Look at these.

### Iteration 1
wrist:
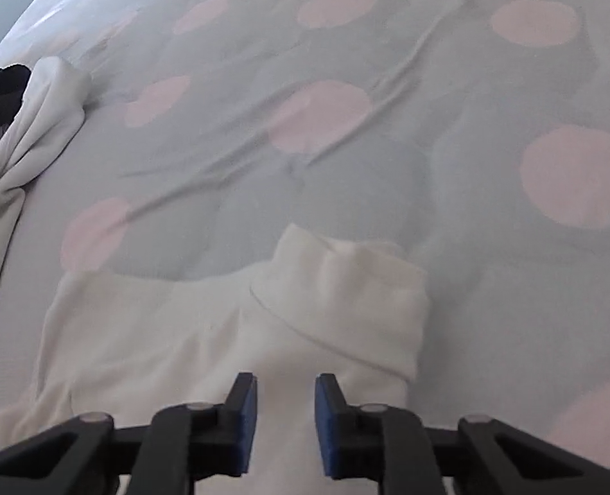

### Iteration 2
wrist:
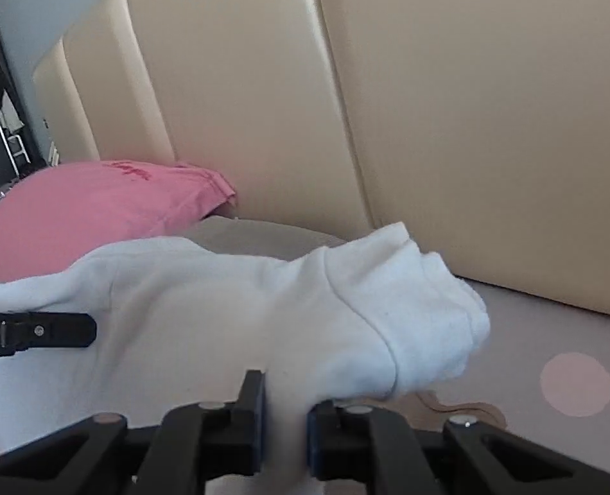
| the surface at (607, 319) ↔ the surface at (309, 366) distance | 423 mm |
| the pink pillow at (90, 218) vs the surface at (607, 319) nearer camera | the surface at (607, 319) |
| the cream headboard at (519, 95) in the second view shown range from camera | 390 mm |
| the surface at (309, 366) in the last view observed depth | 128 mm |
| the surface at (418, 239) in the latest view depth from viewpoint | 570 mm |
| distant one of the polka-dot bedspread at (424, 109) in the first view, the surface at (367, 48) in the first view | the surface at (367, 48) in the first view |
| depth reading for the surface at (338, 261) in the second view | 155 mm |
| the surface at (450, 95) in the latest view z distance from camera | 444 mm |
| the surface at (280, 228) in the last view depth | 641 mm |
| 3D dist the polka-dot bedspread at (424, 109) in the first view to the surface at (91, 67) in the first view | 442 mm |
